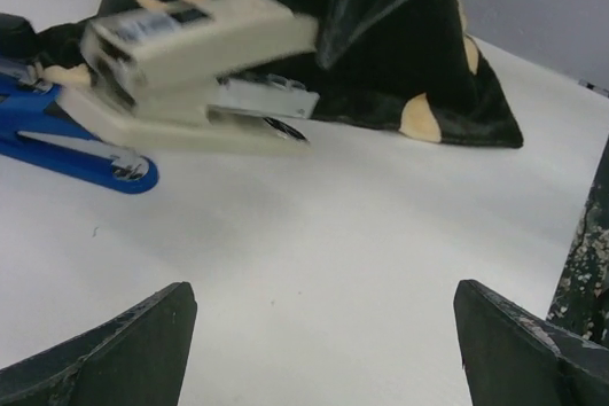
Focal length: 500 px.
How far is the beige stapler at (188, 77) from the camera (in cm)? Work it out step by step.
Real size ≈ 5.3 cm
Endpoints: (187, 149), (190, 3)
Size in pixels = √((190 − 187)² + (149 − 3)²) = 146 px
Depth = focal length × real size ÷ size in pixels = 500 × 5.3 ÷ 146 = 18.2 cm
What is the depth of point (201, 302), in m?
0.332
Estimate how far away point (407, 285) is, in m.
0.370
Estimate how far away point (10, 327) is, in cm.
29.9
